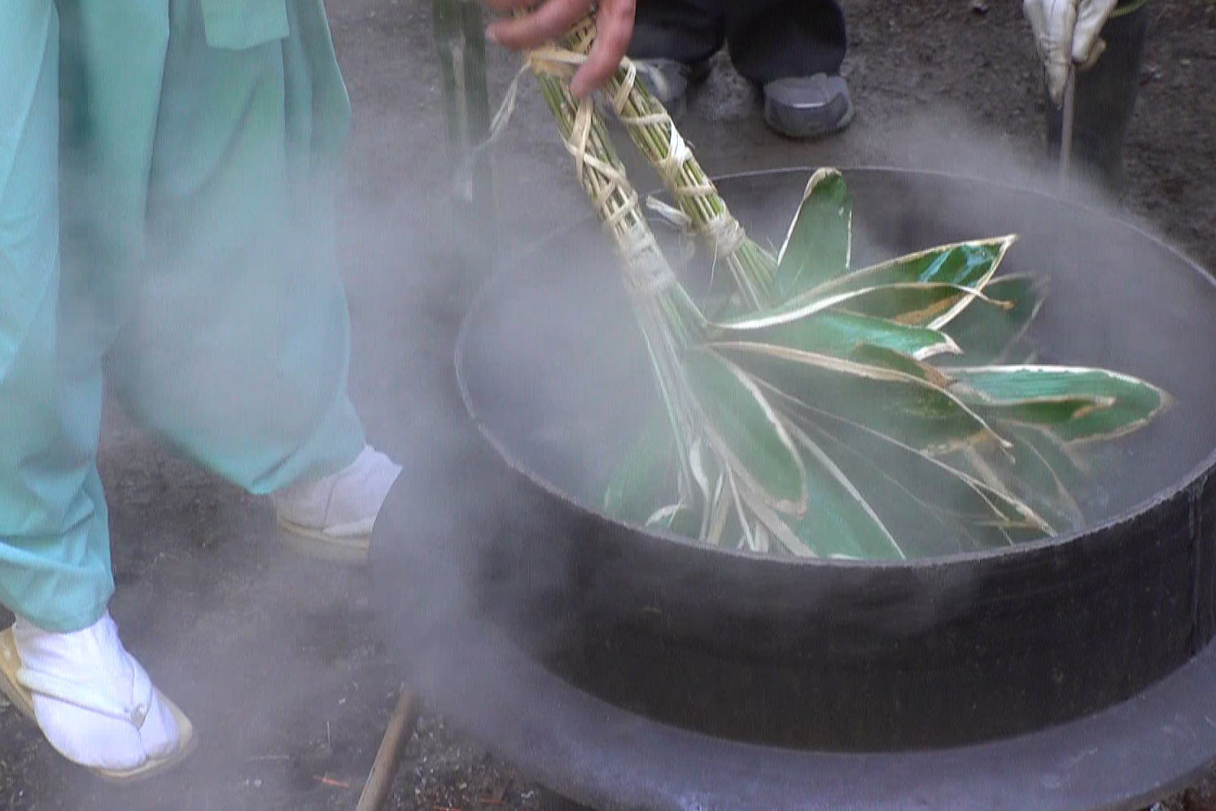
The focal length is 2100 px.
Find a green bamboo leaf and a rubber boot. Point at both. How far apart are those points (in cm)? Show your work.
Green bamboo leaf: pixel (867, 395), depth ≈ 172.3 cm
Rubber boot: pixel (1107, 93), depth ≈ 273.4 cm
Offset across the image ≈ 62.0 cm
Depth offset = 273.4 - 172.3 = 101.1 cm
Distance = sqrt(offset across the image^2 + depth offset^2) = sqrt(62.0^2 + 101.1^2) = 118.6 cm
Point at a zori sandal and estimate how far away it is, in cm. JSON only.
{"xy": [89, 701], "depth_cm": 234.6}
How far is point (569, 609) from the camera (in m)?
1.749
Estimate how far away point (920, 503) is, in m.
1.741
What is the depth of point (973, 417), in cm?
170.3
